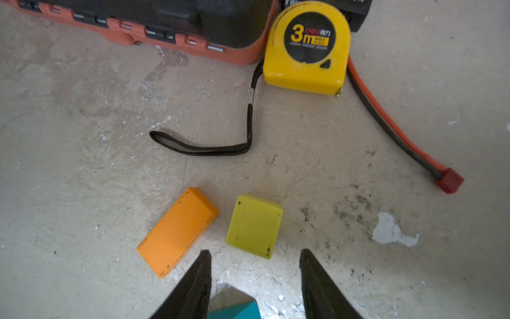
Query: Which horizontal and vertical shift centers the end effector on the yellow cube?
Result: 0.001 m right, then 0.002 m up.
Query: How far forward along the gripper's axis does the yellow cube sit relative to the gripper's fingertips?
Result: ~0.020 m.
